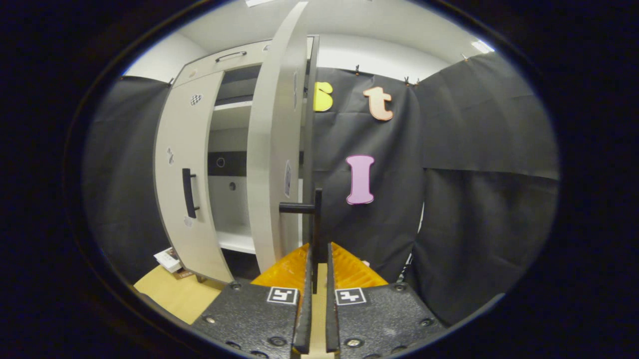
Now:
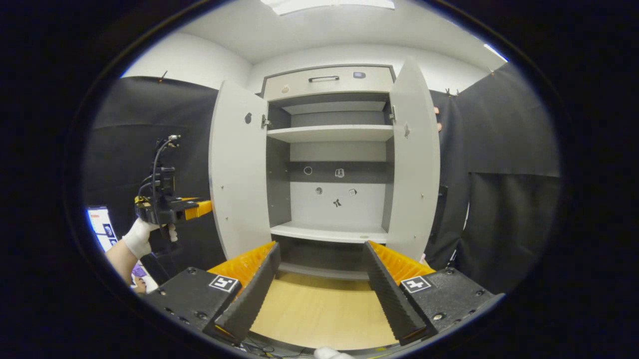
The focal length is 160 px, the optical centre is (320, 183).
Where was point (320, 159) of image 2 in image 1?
[233, 150]
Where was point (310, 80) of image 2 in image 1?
[218, 59]
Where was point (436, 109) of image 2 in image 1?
[388, 95]
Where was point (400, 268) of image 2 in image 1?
on the gripper
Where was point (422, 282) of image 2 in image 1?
on the gripper
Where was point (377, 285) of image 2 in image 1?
on the gripper
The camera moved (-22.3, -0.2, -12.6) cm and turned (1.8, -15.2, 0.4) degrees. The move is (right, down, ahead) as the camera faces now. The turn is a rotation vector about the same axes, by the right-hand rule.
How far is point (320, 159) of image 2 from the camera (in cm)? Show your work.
In image 1: (233, 150)
Lens distortion: too large to triangulate
Estimated depth ~ 87.8 cm
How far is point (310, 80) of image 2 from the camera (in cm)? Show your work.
In image 1: (218, 59)
Lens distortion: too large to triangulate
Estimated depth ~ 50.5 cm
